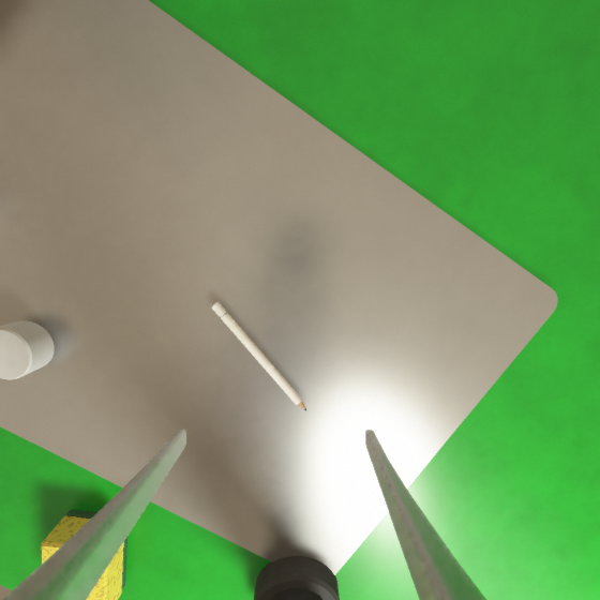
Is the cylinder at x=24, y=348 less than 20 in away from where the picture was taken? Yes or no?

Yes

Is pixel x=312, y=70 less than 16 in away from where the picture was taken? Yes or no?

Yes

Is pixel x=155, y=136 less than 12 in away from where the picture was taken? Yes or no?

Yes

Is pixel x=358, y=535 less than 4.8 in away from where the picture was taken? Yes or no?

No

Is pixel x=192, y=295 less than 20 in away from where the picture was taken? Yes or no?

Yes

